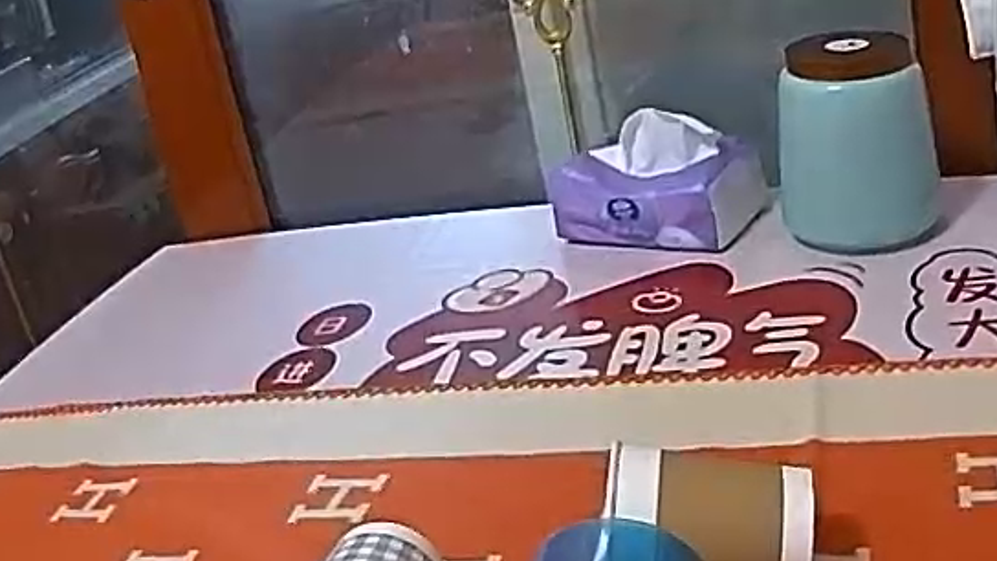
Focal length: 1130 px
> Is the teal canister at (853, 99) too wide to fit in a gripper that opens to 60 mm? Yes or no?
Yes
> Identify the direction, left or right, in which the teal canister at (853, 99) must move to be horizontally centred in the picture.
Left
